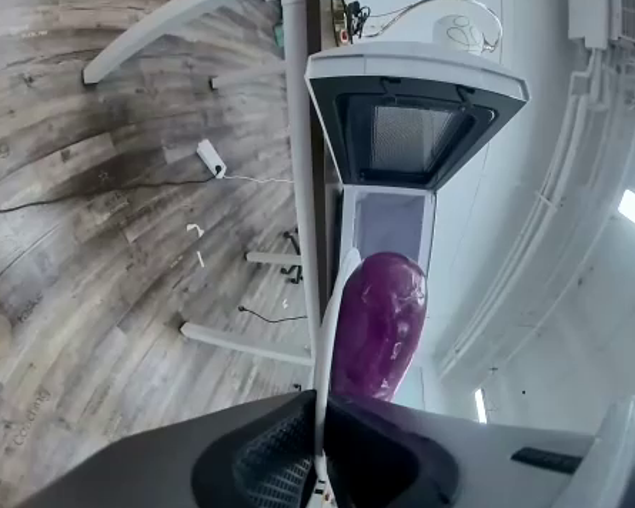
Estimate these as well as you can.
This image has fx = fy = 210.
| the surface at (471, 338)–the surface at (454, 310) distance | 0.56 metres |
| the surface at (423, 186) depth value | 0.47 metres |
| the surface at (224, 294) distance from viewpoint | 1.28 metres |
| depth reading for the surface at (491, 223) | 2.27 metres |
